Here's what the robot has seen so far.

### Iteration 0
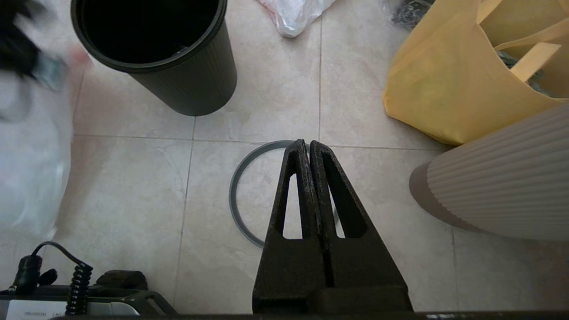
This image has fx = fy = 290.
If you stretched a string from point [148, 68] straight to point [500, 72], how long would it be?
about 51.0 centimetres
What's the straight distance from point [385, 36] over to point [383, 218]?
about 46.2 centimetres

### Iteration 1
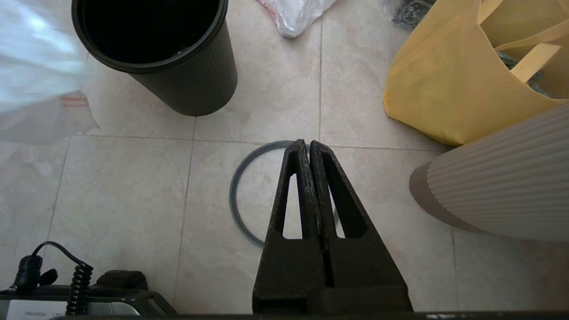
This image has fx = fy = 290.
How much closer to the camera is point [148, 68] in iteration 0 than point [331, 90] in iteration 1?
27.1 centimetres

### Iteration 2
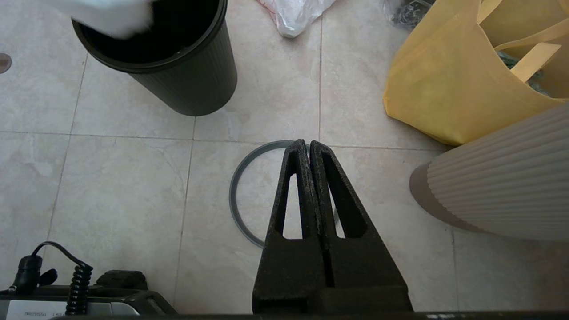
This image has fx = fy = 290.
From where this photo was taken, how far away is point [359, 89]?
about 71.2 centimetres
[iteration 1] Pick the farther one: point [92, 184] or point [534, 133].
point [92, 184]
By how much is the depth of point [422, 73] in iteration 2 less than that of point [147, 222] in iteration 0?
9.1 centimetres

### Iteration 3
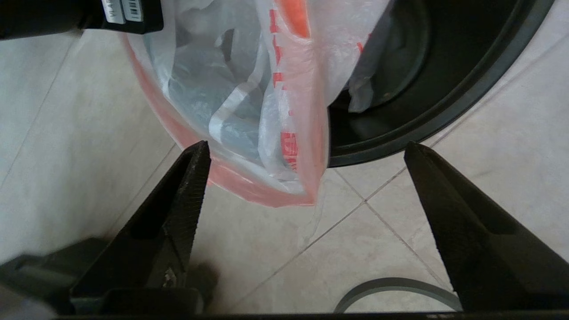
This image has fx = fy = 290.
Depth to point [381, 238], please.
about 45.3 centimetres
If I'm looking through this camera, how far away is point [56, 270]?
about 42.8 centimetres
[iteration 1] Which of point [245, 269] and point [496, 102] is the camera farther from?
point [245, 269]
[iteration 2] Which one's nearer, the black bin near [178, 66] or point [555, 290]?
the black bin near [178, 66]
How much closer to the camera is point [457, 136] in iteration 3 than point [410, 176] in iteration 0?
27.3 centimetres
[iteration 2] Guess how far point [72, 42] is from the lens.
about 75.7 centimetres
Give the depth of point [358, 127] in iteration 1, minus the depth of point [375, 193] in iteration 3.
24.9 centimetres
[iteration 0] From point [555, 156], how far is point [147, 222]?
about 71.6 centimetres
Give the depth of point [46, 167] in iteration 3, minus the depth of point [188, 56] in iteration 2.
23.8 centimetres
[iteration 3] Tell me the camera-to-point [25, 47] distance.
about 64.9 centimetres
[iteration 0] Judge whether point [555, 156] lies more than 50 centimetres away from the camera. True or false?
false
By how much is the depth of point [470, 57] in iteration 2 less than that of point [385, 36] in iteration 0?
30.5 centimetres
